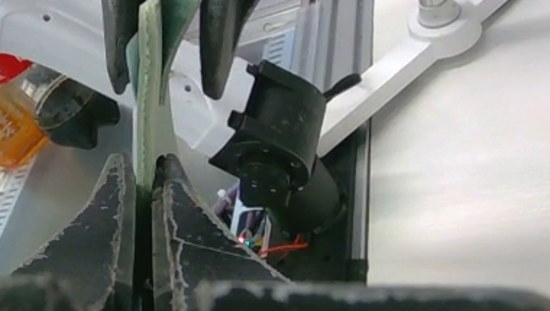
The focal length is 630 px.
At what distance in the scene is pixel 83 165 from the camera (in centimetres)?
76.0

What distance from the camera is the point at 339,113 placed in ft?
1.884

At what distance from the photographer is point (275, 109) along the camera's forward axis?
45.6 cm

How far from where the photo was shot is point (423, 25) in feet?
1.921

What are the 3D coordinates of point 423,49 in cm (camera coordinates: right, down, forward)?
(12.7, -9.5, 58.1)

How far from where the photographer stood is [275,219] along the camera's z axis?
20.89 inches

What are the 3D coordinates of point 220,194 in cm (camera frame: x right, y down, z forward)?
(-5.5, 3.8, 62.3)

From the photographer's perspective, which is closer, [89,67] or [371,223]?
[89,67]

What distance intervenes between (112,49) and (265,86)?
0.304 m

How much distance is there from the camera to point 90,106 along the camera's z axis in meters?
0.733

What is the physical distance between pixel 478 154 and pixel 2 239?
0.549 meters

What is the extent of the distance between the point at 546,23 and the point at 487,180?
0.163 metres

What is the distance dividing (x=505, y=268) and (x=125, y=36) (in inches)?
14.92

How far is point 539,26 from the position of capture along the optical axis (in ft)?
1.904

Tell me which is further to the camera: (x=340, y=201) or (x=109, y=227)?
(x=340, y=201)

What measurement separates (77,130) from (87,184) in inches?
2.66

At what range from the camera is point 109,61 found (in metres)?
0.165

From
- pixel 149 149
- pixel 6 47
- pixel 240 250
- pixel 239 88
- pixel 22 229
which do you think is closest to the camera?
pixel 240 250

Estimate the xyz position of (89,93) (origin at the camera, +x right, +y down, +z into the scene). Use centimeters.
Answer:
(-22.5, -7.5, 72.9)

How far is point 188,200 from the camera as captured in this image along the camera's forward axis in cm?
11.1

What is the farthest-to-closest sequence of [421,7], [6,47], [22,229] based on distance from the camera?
[22,229] > [421,7] > [6,47]

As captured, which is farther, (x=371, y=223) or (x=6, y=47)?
(x=371, y=223)

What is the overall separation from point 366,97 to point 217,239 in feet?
1.615
